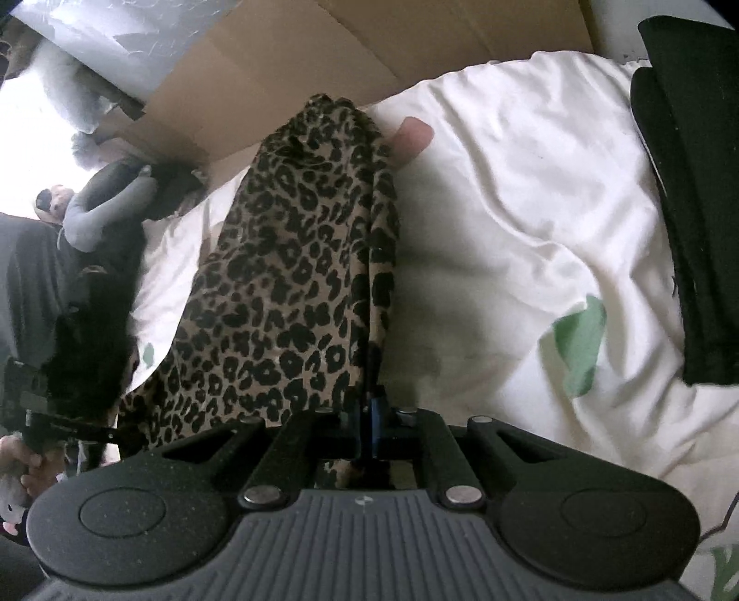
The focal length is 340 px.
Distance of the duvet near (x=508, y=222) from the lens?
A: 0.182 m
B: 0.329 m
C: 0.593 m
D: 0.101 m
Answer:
A
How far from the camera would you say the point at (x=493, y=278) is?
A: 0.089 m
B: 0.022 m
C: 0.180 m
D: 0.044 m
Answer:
C
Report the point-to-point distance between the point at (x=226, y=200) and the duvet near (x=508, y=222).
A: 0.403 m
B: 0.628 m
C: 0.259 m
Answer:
A
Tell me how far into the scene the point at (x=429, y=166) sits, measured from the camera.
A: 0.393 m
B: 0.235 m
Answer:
B
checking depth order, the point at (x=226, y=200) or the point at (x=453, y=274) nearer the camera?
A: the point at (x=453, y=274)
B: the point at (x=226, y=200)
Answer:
A
